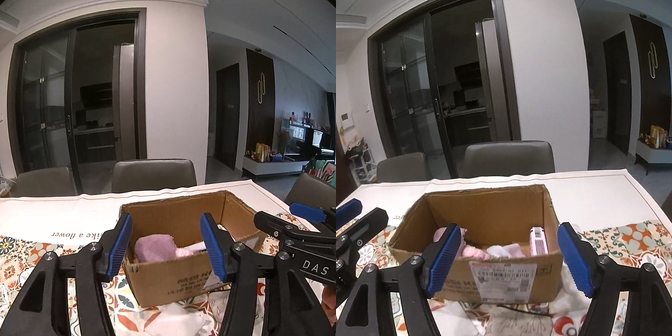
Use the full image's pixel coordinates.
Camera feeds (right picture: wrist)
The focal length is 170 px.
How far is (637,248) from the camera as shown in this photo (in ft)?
0.841

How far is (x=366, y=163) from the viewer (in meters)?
1.577

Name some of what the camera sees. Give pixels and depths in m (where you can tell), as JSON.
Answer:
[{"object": "open cardboard box", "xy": [500, 282], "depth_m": 0.175}, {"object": "pink packet", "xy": [538, 241], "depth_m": 0.271}, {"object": "white cloth", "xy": [503, 249]}]

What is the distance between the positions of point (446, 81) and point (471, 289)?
3787mm

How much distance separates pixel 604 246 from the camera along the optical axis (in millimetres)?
294

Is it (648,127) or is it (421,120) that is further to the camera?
(648,127)

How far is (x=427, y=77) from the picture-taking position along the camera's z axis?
1.371m

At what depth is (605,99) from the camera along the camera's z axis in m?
2.810

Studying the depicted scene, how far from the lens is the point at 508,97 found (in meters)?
1.276

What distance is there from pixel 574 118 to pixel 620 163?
141.0cm

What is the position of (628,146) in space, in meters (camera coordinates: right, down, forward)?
(2.014, -0.394, 2.252)

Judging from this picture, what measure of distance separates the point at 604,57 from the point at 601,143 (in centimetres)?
179.5

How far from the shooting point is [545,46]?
1044mm

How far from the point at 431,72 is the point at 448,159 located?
0.888 metres

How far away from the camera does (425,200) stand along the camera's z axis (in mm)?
303

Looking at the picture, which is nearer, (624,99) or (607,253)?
(607,253)

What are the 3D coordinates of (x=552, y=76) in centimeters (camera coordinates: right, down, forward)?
(36.6, -71.2, 114.3)

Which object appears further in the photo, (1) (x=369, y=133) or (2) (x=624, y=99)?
(2) (x=624, y=99)
